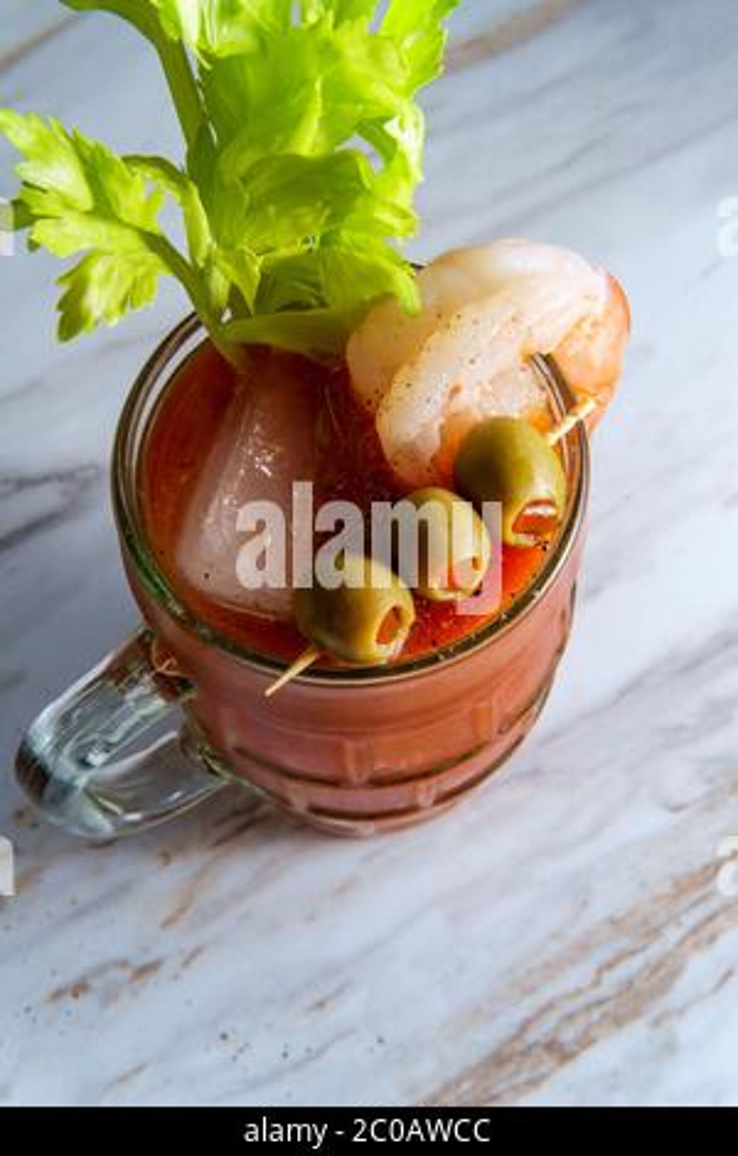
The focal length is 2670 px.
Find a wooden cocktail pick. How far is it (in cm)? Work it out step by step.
Position in the image: (316, 653)
Opposite edges: (266, 697), (594, 399)
Size in pixels = √((594 - 266)² + (697 - 399)²) = 443 px
True size ≈ 7.8 cm
Depth = focal length · true size / size in pixels = 2670 · 7.8 / 443 = 47.0 cm
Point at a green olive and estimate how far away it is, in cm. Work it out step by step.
Position in the image: (512, 478)
Opposite edges: (480, 424), (549, 537)
Size in pixels = √((549 - 480)² + (537 - 424)²) = 132 px
True size ≈ 2.3 cm
Depth = focal length · true size / size in pixels = 2670 · 2.3 / 132 = 46.5 cm
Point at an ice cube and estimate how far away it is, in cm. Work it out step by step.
Position in the image: (249, 478)
Opposite edges: (222, 603), (286, 355)
Size in pixels = √((286 - 222)² + (603 - 355)²) = 256 px
True size ≈ 4.7 cm
Depth = focal length · true size / size in pixels = 2670 · 4.7 / 256 = 49.0 cm
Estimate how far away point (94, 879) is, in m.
0.574
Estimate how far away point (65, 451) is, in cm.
61.8
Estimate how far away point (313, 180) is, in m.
0.466
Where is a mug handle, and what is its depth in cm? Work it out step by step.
Position in the image: (102, 756)
Opposite edges: (62, 827), (168, 675)
Size in pixels = √((168 - 62)² + (827 - 675)²) = 185 px
True size ≈ 3.7 cm
Depth = focal length · true size / size in pixels = 2670 · 3.7 / 185 = 53.4 cm
